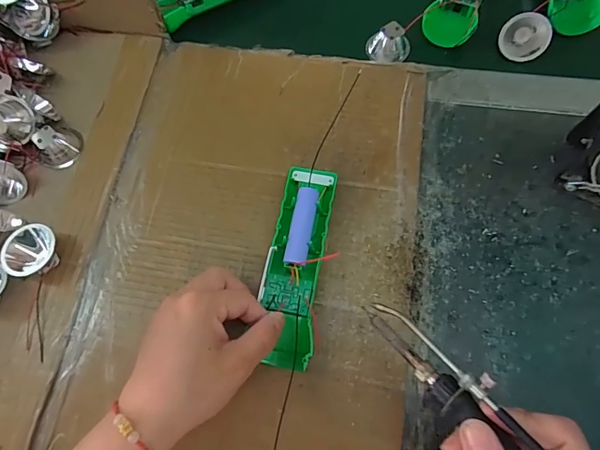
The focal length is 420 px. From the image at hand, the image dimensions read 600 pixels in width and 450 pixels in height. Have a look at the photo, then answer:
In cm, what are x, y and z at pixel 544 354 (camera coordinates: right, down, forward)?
(18.2, 9.5, 32.8)

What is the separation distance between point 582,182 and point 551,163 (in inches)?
1.42

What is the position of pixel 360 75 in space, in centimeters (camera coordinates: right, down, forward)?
(5.7, -14.2, 39.1)

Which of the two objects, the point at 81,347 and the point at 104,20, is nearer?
the point at 81,347

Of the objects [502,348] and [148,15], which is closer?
[502,348]

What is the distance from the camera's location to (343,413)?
1.039 ft

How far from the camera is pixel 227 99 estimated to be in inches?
15.68

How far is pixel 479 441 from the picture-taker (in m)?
0.23

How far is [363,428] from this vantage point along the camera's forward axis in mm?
313

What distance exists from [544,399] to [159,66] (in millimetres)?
436

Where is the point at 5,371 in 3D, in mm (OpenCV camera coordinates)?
(-225, 111, 313)

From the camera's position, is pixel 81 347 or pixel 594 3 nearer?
pixel 81 347

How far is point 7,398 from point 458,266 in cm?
36.2

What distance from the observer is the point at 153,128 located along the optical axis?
1.279 feet

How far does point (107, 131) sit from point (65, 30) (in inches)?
5.06

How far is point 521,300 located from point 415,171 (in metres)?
0.13

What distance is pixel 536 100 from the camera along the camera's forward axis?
0.38 m

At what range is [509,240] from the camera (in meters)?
0.35

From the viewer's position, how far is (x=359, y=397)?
319mm

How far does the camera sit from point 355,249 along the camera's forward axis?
353 mm

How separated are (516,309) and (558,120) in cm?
17.2
